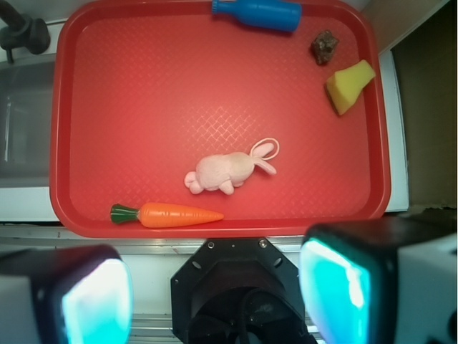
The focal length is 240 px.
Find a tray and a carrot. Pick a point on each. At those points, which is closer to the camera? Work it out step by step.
Tray: pixel (215, 72), depth ~ 29.4 cm
Carrot: pixel (166, 213), depth ~ 25.9 cm
Compare the depths: 25.9 < 29.4
Closer: carrot
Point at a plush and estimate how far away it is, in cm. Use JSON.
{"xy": [225, 170], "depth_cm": 25.1}
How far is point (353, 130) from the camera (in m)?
0.29
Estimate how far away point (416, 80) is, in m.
0.28
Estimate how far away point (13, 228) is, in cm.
28.1
